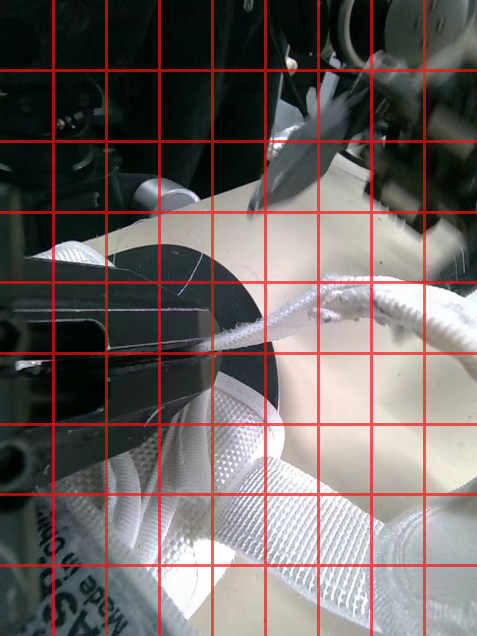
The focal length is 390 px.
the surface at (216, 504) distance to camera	10.1 cm.
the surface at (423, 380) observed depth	18.3 cm.
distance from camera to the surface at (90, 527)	6.9 cm.
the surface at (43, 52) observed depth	23.2 cm.
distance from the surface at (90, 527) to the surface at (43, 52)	27.2 cm.
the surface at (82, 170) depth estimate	32.3 cm.
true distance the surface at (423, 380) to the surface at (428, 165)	9.6 cm.
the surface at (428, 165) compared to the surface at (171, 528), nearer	The surface at (171, 528).
